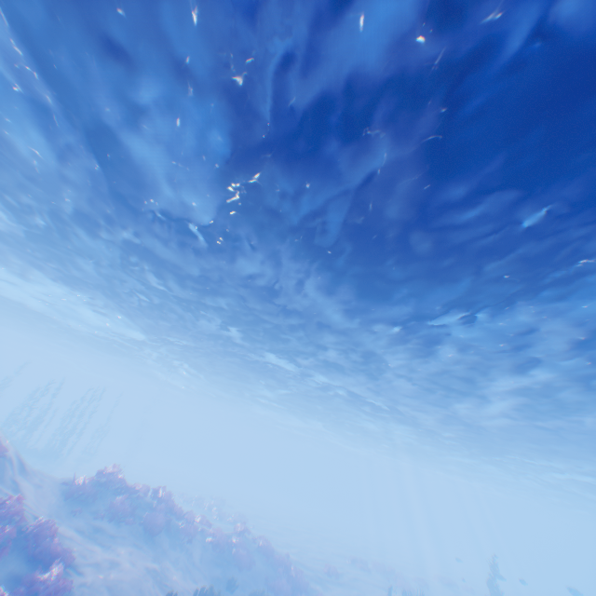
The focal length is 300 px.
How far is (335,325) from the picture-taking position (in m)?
15.5

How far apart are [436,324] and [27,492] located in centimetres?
1866

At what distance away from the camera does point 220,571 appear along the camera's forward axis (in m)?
17.0

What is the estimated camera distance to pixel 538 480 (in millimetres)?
36906

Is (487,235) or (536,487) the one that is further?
(536,487)

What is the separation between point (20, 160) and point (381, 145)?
12903 mm

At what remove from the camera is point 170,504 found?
17969 mm

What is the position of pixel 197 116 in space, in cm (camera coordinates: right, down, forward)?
(-254, -459, 755)

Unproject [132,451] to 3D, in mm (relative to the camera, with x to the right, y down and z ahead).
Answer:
(-35361, 32771, 63750)

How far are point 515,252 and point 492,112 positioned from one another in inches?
169

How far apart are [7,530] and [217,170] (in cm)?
1281

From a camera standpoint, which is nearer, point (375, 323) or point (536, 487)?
point (375, 323)

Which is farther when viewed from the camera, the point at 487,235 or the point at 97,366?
the point at 97,366

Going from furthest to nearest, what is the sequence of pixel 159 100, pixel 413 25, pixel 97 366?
pixel 97 366, pixel 159 100, pixel 413 25

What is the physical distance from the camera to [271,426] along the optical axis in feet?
227

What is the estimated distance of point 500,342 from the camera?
12.6 metres

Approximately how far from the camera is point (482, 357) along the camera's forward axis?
1413 cm

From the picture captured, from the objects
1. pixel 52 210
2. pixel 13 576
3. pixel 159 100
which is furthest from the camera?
pixel 52 210

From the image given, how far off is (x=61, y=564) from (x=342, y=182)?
1461 centimetres

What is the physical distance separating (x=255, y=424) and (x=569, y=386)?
228ft

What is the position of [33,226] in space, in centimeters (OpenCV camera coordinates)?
(-1345, -363, 1518)

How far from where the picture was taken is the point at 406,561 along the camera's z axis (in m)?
37.5

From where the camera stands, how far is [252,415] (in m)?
60.2
